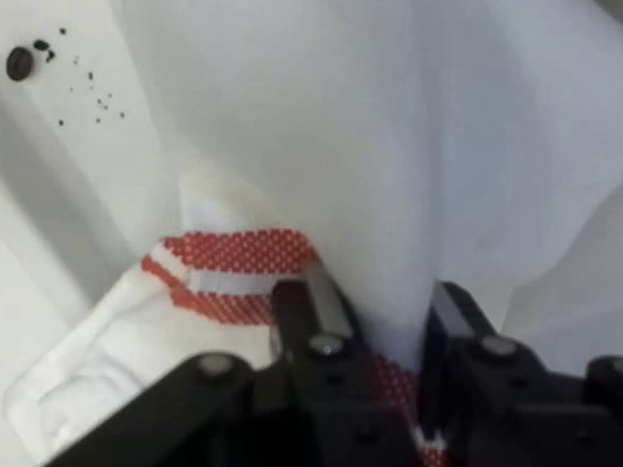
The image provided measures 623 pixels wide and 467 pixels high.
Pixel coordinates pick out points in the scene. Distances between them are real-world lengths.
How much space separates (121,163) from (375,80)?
13.6 centimetres

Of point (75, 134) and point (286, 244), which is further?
point (75, 134)

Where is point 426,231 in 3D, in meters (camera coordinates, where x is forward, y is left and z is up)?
(0.147, -0.021, 0.000)

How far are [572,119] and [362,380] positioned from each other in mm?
76

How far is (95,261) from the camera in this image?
268 millimetres

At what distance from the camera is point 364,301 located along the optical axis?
0.15m

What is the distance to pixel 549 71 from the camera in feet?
0.51

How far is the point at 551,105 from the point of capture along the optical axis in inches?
6.30

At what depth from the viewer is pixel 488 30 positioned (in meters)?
0.15

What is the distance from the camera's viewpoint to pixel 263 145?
0.15 metres

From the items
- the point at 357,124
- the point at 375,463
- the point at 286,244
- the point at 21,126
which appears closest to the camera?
the point at 375,463

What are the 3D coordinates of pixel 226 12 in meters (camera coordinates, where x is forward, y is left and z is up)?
(0.143, 0.016, 0.042)

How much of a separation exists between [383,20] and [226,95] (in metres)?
0.03

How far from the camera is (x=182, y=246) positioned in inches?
6.88

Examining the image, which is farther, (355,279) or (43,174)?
(43,174)

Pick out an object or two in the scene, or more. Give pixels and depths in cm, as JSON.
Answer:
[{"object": "towel", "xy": [293, 28], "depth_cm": 14.1}]

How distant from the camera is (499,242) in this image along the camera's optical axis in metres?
0.17

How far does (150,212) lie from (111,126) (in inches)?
1.33
